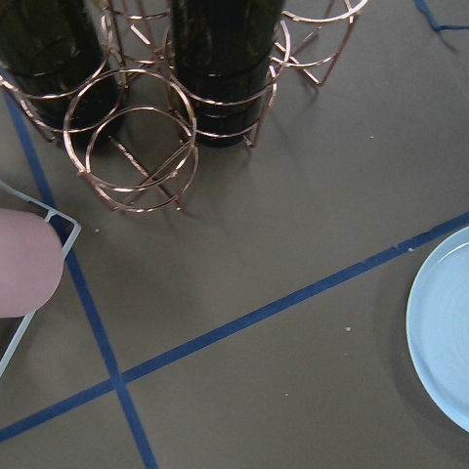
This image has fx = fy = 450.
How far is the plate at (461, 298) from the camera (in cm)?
37.6
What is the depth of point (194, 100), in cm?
33.7
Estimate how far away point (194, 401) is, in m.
0.381
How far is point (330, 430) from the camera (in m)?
0.377
